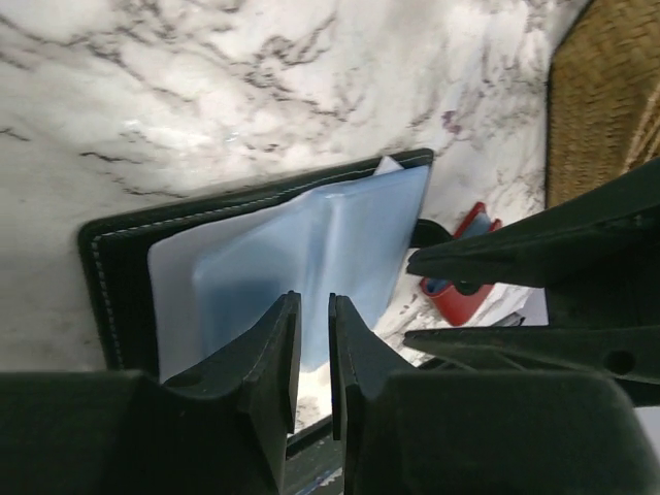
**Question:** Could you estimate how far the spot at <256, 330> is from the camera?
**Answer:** 104 millimetres

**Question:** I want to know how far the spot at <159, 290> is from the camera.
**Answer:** 116 millimetres

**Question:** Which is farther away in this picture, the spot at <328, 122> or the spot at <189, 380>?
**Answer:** The spot at <328, 122>

